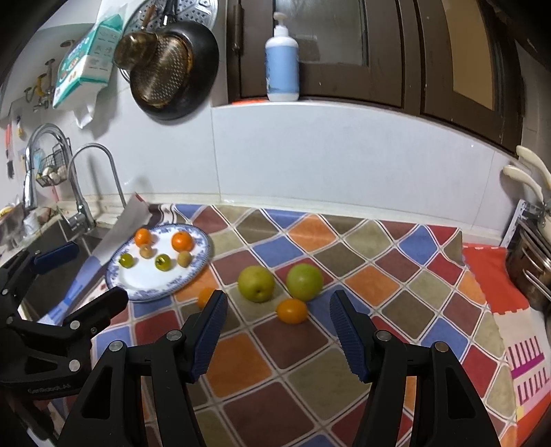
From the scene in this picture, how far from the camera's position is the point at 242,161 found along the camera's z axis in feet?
1.28

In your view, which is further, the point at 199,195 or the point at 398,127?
the point at 199,195

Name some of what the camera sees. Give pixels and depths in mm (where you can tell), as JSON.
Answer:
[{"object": "blue-rimmed white plate", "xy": [200, 241], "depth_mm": 382}, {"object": "red mat", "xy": [489, 275]}]

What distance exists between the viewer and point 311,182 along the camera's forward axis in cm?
38.7

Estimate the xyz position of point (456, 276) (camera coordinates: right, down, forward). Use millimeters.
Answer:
(334, 75, 290)

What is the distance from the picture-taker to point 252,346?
22.4 centimetres

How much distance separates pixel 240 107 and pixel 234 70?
0.12m

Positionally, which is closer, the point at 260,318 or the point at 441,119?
the point at 260,318

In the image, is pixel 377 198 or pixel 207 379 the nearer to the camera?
pixel 207 379

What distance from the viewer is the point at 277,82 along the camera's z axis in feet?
0.98

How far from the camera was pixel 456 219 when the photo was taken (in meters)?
0.35

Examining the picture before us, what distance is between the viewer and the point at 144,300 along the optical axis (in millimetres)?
257

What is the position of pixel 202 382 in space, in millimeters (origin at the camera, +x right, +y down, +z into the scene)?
(-82, 158, 180)

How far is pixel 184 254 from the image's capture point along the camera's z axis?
0.33 metres

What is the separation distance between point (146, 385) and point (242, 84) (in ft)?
1.75

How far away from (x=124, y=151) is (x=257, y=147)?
1.246 feet

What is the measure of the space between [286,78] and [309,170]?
0.18 meters

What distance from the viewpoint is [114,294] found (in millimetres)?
103
